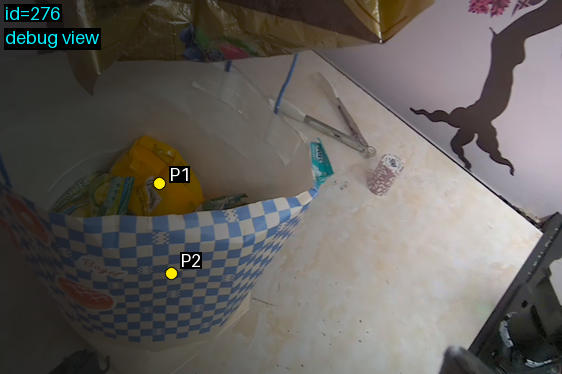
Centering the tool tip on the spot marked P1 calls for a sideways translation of 138 millimeters left.
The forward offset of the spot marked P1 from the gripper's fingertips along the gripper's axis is 346 millimeters.
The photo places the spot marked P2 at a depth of 269 millimeters.
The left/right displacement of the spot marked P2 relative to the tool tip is 71 millimeters left.
